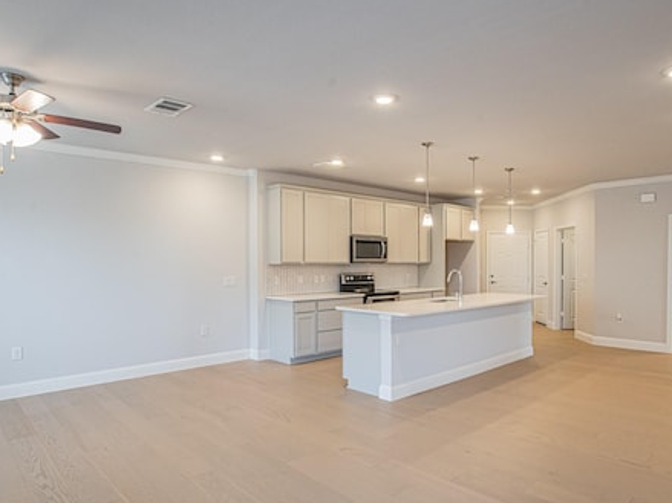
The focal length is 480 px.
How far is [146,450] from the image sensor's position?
362cm

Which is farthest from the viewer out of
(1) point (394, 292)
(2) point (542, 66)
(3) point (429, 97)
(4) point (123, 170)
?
(1) point (394, 292)

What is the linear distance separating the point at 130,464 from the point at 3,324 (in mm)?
2649

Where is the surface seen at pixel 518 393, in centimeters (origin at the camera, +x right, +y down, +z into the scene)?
(187, 146, 476)

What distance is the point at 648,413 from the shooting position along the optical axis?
13.3 feet

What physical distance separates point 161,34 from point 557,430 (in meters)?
3.89

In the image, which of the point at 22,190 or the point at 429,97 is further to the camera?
the point at 22,190

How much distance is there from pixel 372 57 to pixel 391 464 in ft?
8.60

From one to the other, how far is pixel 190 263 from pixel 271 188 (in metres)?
1.46

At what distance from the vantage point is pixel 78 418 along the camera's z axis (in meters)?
4.41

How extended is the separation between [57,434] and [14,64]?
8.98ft

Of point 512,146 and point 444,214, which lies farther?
point 444,214

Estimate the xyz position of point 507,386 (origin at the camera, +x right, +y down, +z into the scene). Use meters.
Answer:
(1.86, 1.46, 5.05)

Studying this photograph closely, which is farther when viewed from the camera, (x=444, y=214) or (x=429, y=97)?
(x=444, y=214)

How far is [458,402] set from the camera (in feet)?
14.8

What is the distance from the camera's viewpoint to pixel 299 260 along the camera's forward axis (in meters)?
6.79

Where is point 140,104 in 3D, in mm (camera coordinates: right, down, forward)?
(-1510, -1139, 3963)

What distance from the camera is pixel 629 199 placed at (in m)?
6.99

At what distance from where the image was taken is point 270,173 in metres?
6.85

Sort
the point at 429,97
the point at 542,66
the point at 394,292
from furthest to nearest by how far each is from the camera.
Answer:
the point at 394,292 → the point at 429,97 → the point at 542,66

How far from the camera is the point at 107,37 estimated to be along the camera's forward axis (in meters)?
2.80

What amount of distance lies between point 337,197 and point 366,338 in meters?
2.84

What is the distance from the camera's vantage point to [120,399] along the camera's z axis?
4932mm
